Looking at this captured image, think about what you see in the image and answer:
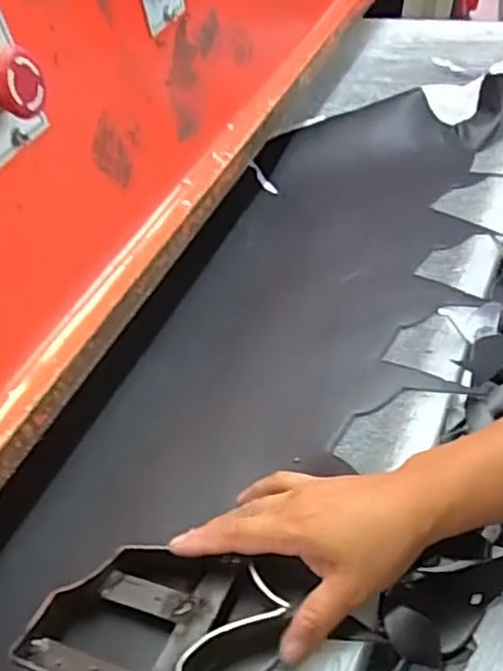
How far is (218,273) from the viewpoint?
2.345 feet

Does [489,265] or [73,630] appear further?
[489,265]

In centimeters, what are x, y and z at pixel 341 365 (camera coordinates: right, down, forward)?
(7.9, 2.7, 58.6)

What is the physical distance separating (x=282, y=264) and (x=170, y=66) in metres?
0.20

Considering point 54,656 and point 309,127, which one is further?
point 309,127

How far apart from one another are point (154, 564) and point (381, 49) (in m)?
0.85

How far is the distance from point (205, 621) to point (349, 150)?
56.3 centimetres

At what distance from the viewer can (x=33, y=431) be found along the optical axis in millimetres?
487

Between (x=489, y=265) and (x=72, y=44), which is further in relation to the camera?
(x=489, y=265)

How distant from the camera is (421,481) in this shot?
15.18 inches

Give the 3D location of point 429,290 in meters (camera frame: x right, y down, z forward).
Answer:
(0.163, -0.039, 0.617)

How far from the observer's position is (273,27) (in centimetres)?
111.1

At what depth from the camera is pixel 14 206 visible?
485mm

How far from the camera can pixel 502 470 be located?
1.228 feet

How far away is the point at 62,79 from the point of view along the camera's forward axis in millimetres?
515

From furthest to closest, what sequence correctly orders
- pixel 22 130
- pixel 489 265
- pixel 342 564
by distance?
pixel 489 265 > pixel 22 130 > pixel 342 564

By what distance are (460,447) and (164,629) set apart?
0.22m

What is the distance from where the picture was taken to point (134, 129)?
1.987 feet

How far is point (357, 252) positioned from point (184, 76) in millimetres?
220

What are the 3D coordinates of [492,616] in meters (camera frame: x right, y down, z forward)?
(0.156, 0.182, 0.405)

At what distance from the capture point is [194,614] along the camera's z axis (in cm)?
39.5

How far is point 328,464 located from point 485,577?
136 millimetres

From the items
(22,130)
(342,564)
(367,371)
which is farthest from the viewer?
(367,371)
